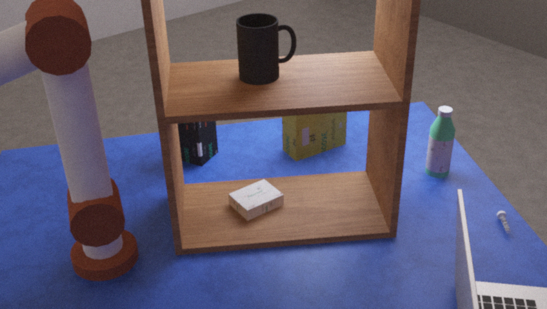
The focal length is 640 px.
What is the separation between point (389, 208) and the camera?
1306 millimetres

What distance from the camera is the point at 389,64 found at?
122.1 centimetres

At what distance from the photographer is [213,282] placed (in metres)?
1.226

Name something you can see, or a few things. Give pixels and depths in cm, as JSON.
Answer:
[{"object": "box", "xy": [255, 199], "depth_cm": 137.4}, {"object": "bolt", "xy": [502, 217], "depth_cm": 135.0}, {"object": "bottle", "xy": [440, 144], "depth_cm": 145.3}, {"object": "mug", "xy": [260, 47], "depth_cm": 118.2}]

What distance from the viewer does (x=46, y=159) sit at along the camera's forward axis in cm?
160.9

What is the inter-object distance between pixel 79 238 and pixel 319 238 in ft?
1.532

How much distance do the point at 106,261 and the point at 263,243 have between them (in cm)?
30.8

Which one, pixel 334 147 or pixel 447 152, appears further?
pixel 334 147

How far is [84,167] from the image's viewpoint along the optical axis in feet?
3.686

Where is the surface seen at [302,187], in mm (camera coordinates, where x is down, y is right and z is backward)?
(75, 66, -1456)

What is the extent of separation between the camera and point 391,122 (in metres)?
1.238

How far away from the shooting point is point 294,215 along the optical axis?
1369mm

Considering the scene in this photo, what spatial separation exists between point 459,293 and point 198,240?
51.9cm

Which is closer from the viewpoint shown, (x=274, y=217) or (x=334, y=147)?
(x=274, y=217)

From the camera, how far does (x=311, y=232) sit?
132.3 cm

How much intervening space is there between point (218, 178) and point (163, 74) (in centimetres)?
42.7

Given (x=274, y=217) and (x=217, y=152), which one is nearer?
(x=274, y=217)

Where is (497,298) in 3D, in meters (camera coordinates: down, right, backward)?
(0.259, 0.402, -1.156)
